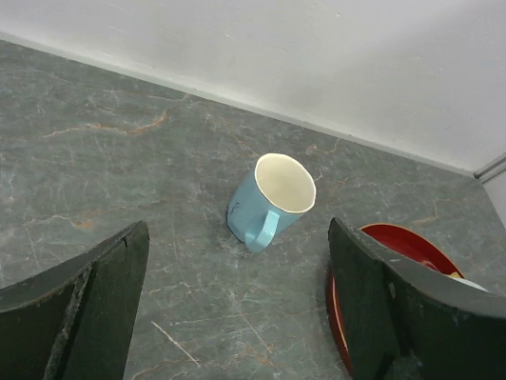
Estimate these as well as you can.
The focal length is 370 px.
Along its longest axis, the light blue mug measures 0.120 meters.
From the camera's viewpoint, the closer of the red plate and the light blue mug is the light blue mug.
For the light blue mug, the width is 0.075 meters.
